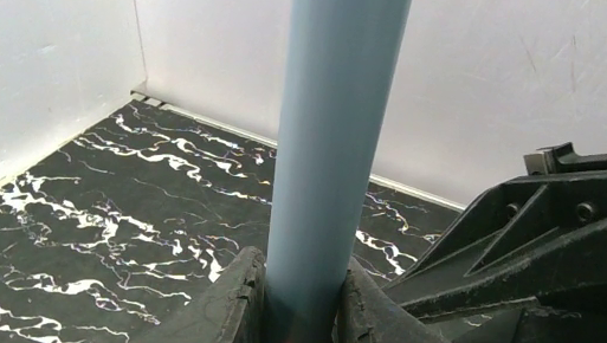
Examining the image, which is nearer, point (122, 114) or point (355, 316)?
point (355, 316)

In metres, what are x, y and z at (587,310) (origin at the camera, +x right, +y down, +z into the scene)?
(0.080, 0.039, 0.140)

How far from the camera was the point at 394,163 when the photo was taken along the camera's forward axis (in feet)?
2.339

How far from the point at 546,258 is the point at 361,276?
0.052 meters

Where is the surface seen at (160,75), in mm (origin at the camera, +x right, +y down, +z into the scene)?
(-221, -148, 801)

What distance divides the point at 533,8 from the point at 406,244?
0.287 metres

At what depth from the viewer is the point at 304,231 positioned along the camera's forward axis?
10.0 cm

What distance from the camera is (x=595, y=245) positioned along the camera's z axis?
0.413ft

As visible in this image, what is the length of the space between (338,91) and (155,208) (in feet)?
1.768

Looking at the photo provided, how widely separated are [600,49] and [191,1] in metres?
0.506

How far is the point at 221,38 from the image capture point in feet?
2.366

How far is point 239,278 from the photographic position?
118mm

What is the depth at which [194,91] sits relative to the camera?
0.790 meters

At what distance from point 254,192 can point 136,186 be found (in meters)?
0.142

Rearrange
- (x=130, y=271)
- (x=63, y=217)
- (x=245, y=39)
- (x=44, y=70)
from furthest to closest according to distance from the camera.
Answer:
(x=245, y=39) > (x=44, y=70) > (x=63, y=217) > (x=130, y=271)

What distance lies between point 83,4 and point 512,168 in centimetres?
58.5

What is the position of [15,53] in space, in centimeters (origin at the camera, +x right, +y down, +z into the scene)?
(-32.7, -13.4, 59.0)

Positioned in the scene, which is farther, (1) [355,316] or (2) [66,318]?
(2) [66,318]

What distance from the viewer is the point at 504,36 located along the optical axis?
22.43 inches

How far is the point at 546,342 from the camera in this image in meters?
0.136

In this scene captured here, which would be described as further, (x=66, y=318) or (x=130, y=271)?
(x=130, y=271)

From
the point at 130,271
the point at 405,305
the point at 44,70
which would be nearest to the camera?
the point at 405,305

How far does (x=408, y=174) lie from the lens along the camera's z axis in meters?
0.714
